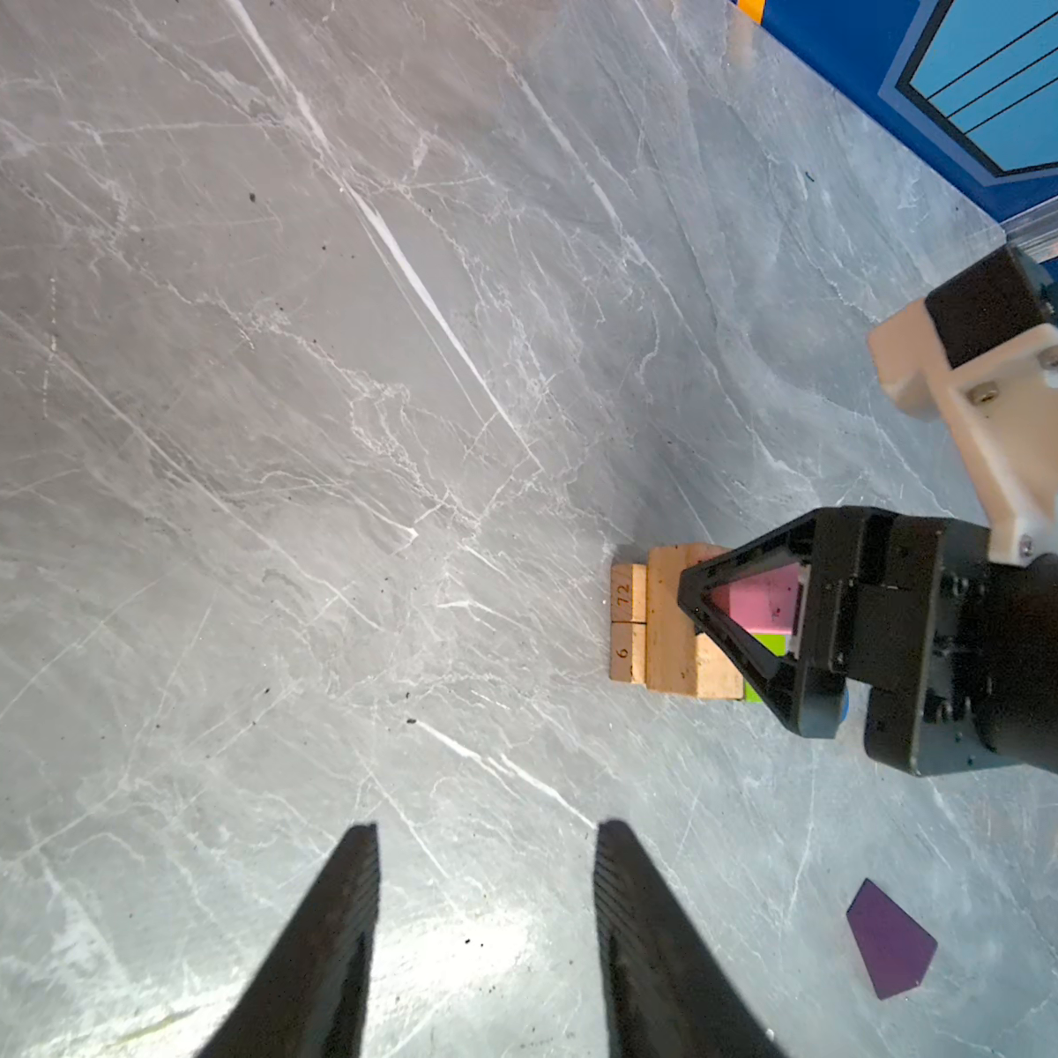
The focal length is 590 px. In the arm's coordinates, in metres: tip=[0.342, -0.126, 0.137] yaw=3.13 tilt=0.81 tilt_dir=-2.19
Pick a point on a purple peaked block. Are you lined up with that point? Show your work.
Purple peaked block: at (895, 945)
Where the gripper would land, going straight down: (289, 742)
Gap right in the image: about 0.336 m
Gap up in the image: about -0.130 m
Image right, in the arm's axes = (cos(yaw), sin(yaw)) = (cos(3.13), sin(3.13)) = (-1.000, 0.012)
Image up, in the arm's axes = (-sin(yaw), cos(yaw)) = (-0.012, -1.000)
Move = gap right * image right + gap up * image up = 0.336 * (-1.000, 0.012) + (-0.130) * (-0.012, -1.000) = (-0.334, 0.134) m
Target = tip + move = (0.342, -0.126) + (-0.334, 0.134) = (0.008, 0.008) m
Length of the move = sqrt((-0.334)^2 + 0.134^2) = 0.360 m
Lined up (within 0.02 m)? 0.360 >= 0.02, so no
